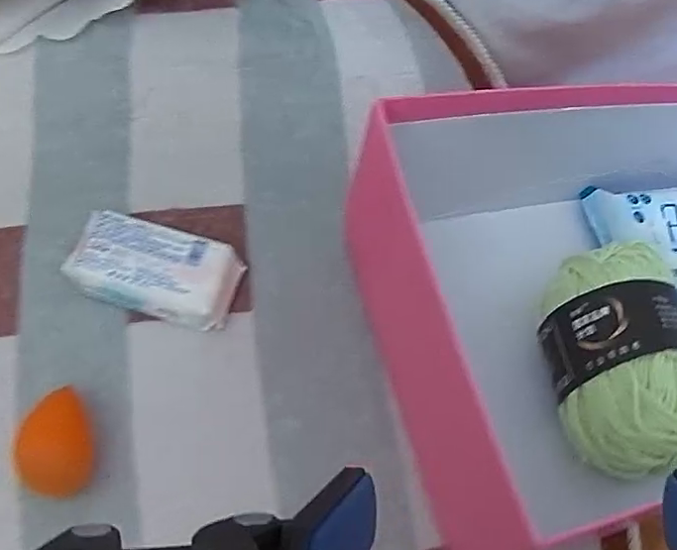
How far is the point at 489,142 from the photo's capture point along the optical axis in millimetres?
368

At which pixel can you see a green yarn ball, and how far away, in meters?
[627,383], 0.313 meters

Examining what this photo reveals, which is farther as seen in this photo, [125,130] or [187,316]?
[125,130]

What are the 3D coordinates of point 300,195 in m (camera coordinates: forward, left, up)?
(0.432, 0.023, 0.046)

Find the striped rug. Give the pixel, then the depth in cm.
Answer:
(8,146), 42.5 cm

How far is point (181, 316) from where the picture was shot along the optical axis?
377 millimetres

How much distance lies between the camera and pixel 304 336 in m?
0.389

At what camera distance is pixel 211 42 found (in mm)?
448

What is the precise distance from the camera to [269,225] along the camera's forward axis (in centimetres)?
42.1

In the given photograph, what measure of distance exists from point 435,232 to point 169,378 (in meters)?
0.170

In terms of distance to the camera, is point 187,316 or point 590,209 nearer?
point 187,316

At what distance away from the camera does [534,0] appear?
383 mm

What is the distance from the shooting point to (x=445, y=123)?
34.7cm

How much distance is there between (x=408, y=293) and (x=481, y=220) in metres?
0.139

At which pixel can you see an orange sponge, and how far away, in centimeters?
(54, 444), 31.8 centimeters

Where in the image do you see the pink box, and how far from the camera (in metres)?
[404, 334], 0.333 metres

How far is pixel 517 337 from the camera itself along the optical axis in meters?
0.396

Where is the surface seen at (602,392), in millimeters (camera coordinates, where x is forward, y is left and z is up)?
(321, -120, -54)

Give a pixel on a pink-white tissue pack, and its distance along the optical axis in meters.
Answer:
[153,270], 0.376 meters

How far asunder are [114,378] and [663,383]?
0.270 m

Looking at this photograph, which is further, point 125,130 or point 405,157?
point 125,130

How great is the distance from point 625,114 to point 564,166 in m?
0.050
